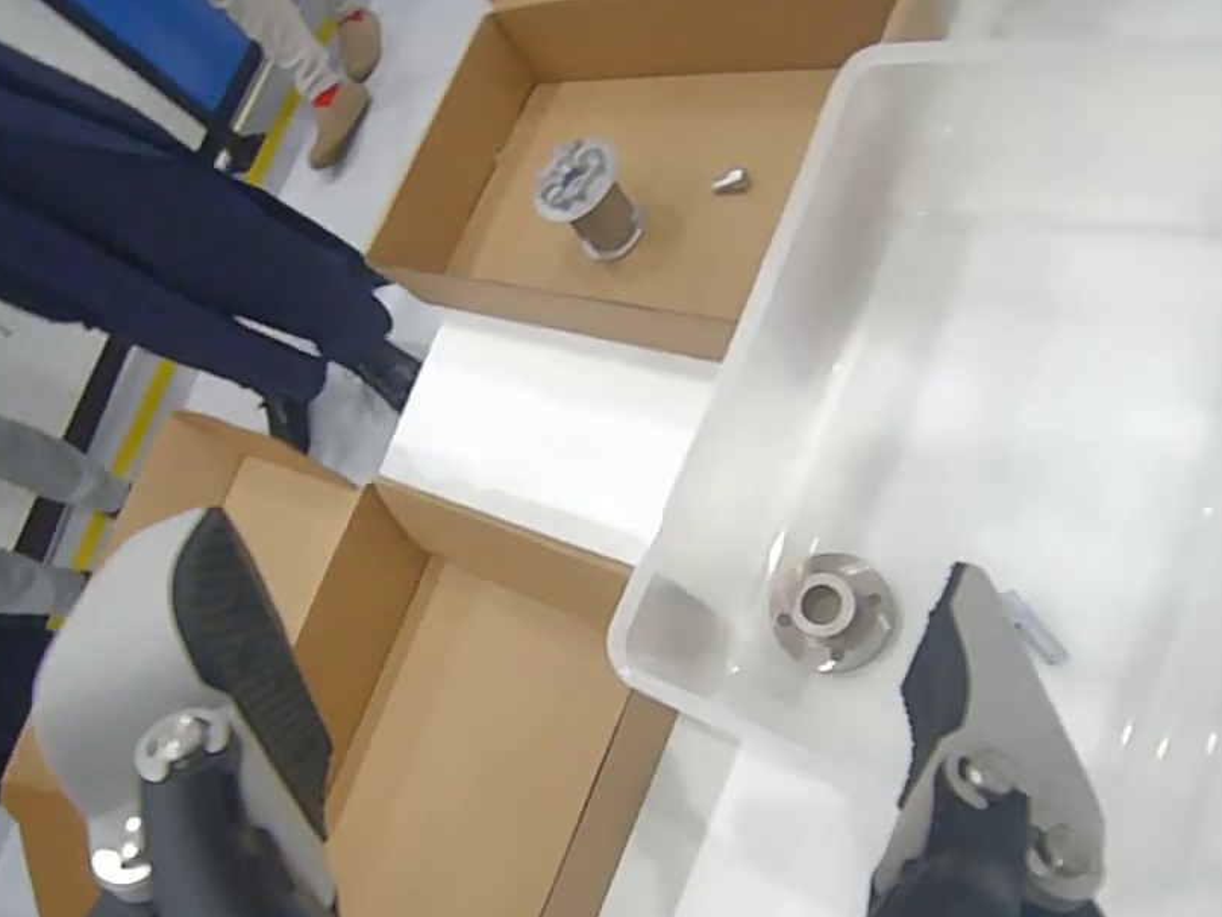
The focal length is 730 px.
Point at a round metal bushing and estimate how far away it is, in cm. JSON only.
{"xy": [839, 617], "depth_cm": 32.7}
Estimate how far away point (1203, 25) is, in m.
0.321
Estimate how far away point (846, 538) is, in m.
0.349
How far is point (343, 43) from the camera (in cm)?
178.0
